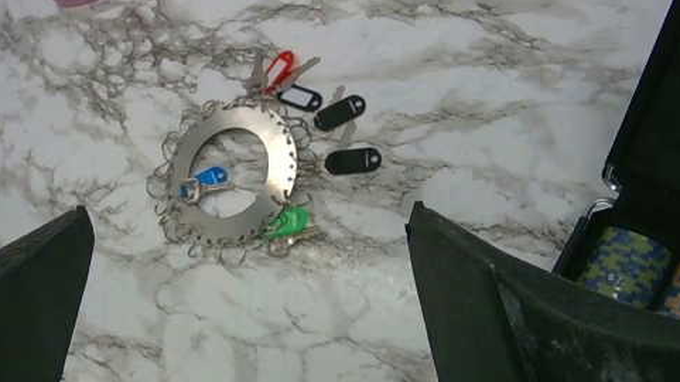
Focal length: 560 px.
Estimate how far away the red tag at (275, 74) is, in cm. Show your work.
True span ≈ 4.7 cm
Edges: (263, 90), (293, 53)
Span in pixels = √((293 - 263)² + (90 - 53)²) = 48 px
Depth = focal length · true span / span in pixels = 560 · 4.7 / 48 = 54.8 cm
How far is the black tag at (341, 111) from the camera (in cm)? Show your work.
True span ≈ 4.9 cm
Edges: (315, 125), (364, 100)
Span in pixels = √((364 - 315)² + (125 - 100)²) = 55 px
Depth = focal length · true span / span in pixels = 560 · 4.9 / 55 = 49.9 cm
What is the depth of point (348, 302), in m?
0.431
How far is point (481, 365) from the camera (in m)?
0.099
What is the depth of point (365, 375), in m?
0.405
